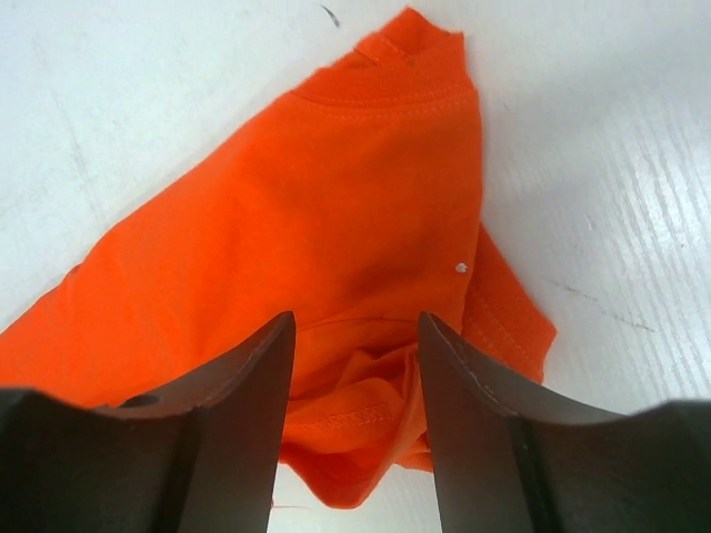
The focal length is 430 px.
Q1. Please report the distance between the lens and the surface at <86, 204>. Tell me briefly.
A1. It's about 31.3 cm away.

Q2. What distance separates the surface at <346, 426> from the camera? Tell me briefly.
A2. The surface at <346, 426> sits about 17.9 cm away.

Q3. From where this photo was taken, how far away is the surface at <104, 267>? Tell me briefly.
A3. 27.9 cm or so.

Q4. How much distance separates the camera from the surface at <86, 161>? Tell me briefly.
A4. It's about 30.6 cm away.

